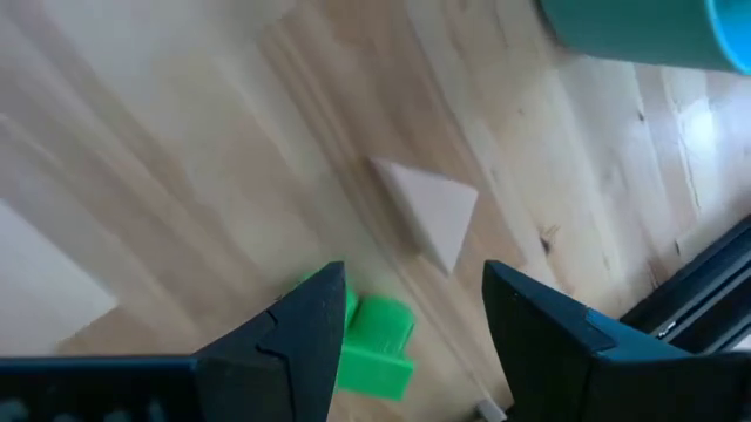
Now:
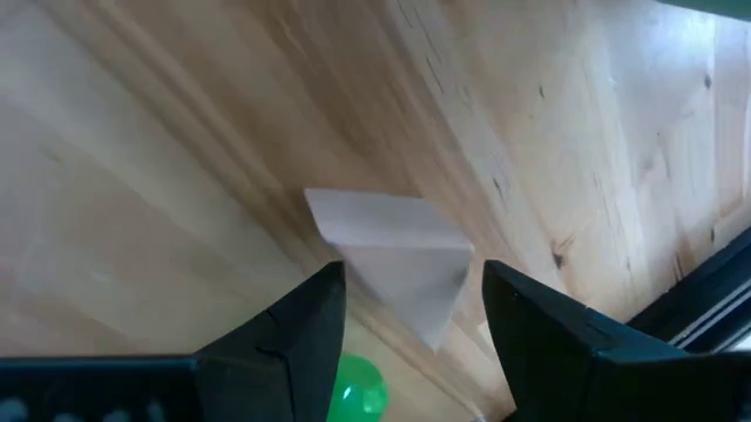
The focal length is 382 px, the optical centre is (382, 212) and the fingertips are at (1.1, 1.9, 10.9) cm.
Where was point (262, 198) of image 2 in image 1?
[344, 163]
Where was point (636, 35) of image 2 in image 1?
[582, 80]
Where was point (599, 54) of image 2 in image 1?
[558, 91]
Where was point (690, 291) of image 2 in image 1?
[665, 296]
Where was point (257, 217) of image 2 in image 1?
[338, 174]
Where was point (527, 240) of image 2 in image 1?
[519, 222]
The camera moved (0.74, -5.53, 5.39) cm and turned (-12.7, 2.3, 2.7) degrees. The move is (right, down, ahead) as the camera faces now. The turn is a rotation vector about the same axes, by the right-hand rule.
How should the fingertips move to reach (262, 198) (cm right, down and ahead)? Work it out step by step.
In image 1: (344, 163)
Lens distortion: small
Corrected for the turn = (344, 163) rotated by (12.7, -2.3, -2.7) degrees = (321, 75)
Parallax in y = 75 - 198 = -123 px
Pixels from centre = 75 - 212 = -137 px
Depth = (focal length · move down - pixels from centre · move ahead) / parallax = (382 · (-5.53) - (-137) · 5.39) / (-123) = (-2112.46 - (-738.43)) / (-123) = -1374.03 / (-123) = 11.2 cm
Right of the camera = (x - centre x) · depth / focal length = (262 - 382) · 11.2 / 382 = -3.5 cm
Down from the camera = (y - centre y) · depth / focal length = (198 - 212) · 11.2 / 382 = -0.4 cm
From the fingertips = (right, down, depth) - fingertips = (-3.5, -0.4, 11.2) - (1.1, 1.9, 10.9) = (-4.6, -2.3, 0.3) cm
Between the fingers? no
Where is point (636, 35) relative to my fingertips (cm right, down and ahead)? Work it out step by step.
In image 1: (582, 80)
Lens distortion: small
Corrected for the turn = (582, 80) rotated by (12.7, -2.3, -2.7) degrees = (575, -31)
Parallax in y = -31 - 35 = -66 px
Pixels from centre = -31 - 212 = -243 px
Depth = (focal length · move down - pixels from centre · move ahead) / parallax = (382 · (-5.53) - (-243) · 5.39) / (-66) = (-2112.46 - (-1309.77)) / (-66) = -802.69 / (-66) = 12.2 cm
Right of the camera ≈ 8.3 cm
Down from the camera ≈ -5.7 cm
From the fingertips = (right, down, depth) - fingertips = (8.3, -5.7, 12.2) - (1.1, 1.9, 10.9) = (7.2, -7.6, 1.3) cm
Between the fingers? no
